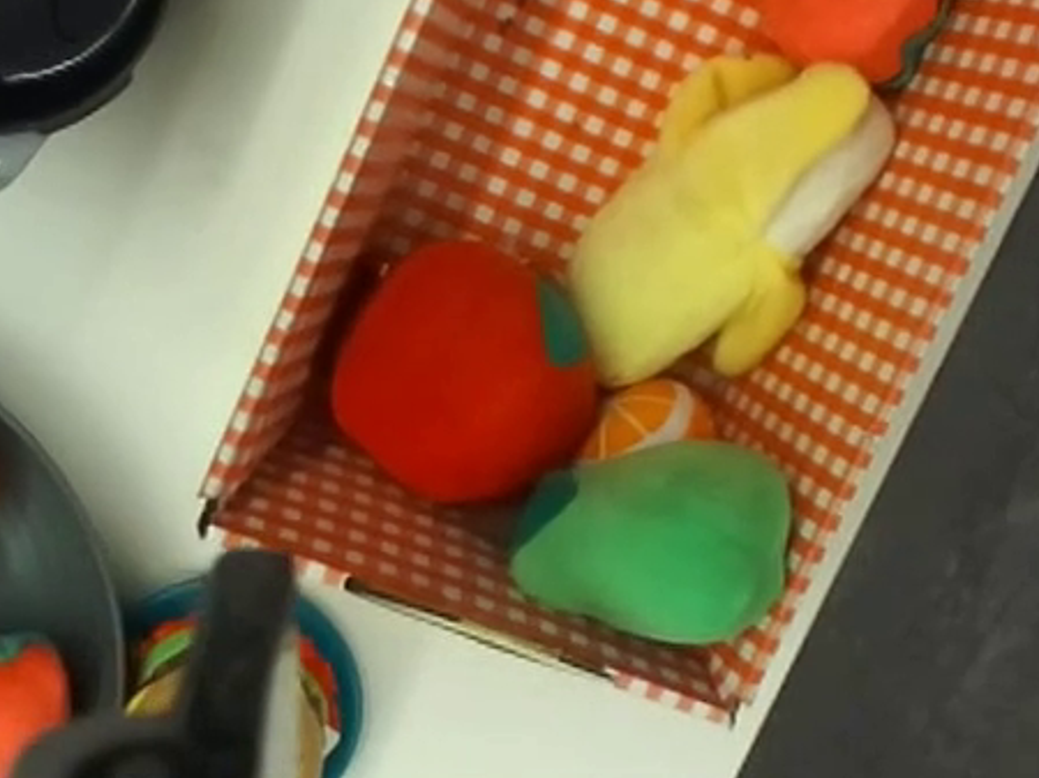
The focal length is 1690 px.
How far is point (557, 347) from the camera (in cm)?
51.0
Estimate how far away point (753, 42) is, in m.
0.562
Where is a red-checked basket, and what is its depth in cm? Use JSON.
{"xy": [529, 28], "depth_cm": 55.7}
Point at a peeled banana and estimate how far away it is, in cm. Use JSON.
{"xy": [696, 236], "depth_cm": 52.2}
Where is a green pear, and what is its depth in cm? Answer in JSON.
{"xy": [673, 541], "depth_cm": 48.6}
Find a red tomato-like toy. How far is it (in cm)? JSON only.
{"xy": [449, 368], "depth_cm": 50.5}
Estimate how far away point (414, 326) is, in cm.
51.0
